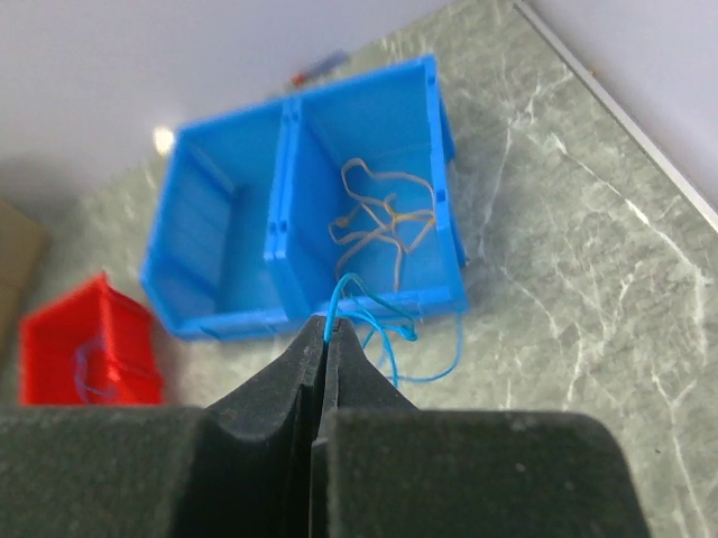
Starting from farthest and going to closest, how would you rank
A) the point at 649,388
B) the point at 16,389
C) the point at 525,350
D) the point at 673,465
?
the point at 16,389
the point at 525,350
the point at 649,388
the point at 673,465

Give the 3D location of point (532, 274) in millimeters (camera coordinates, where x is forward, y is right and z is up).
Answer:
(456, 161, -5)

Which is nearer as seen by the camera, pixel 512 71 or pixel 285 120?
pixel 285 120

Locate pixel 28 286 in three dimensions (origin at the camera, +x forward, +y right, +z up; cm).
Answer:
(69.2, -48.1, -2.5)

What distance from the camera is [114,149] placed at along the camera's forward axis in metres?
0.726

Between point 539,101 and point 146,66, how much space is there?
0.501 m

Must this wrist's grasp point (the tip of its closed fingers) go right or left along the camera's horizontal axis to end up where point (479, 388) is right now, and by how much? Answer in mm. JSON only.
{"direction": "right", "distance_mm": 114}

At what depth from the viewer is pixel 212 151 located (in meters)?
0.580

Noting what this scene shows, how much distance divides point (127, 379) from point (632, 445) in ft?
1.489

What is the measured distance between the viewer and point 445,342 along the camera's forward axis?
0.454 meters

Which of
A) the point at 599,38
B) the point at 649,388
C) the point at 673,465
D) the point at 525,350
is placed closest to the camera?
the point at 673,465

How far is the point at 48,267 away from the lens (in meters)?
0.707

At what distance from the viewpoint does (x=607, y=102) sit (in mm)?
516

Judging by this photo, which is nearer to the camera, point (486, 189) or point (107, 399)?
point (486, 189)

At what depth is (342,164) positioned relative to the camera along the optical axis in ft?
1.877

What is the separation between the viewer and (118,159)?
2.434ft

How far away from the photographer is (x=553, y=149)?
511mm

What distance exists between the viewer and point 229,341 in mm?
537

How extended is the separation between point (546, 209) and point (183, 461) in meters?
0.497

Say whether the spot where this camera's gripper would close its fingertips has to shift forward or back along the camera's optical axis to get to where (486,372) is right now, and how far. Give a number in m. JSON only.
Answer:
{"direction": "forward", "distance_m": 0.281}

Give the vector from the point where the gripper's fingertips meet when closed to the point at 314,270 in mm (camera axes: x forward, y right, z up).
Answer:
(322, -34, 16)

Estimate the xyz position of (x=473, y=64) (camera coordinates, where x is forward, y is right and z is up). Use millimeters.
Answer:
(604, 143, 254)

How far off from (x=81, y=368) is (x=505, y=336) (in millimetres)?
491

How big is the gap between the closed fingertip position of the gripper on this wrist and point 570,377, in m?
0.324

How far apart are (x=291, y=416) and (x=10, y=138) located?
2.612 feet

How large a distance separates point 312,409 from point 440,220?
31.8 cm

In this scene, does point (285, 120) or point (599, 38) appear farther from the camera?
point (599, 38)
